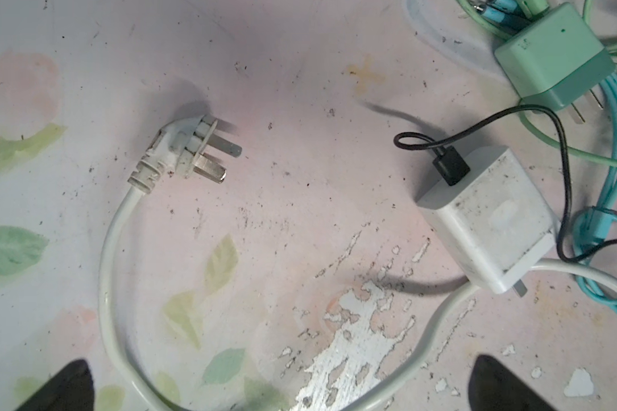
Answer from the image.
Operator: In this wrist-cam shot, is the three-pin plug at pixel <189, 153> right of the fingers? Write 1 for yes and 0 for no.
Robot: 0
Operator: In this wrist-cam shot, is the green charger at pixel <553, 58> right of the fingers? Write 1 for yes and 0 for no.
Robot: 1
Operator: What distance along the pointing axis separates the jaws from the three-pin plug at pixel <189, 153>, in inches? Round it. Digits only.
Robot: 5
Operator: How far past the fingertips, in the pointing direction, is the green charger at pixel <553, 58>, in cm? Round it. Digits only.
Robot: 15
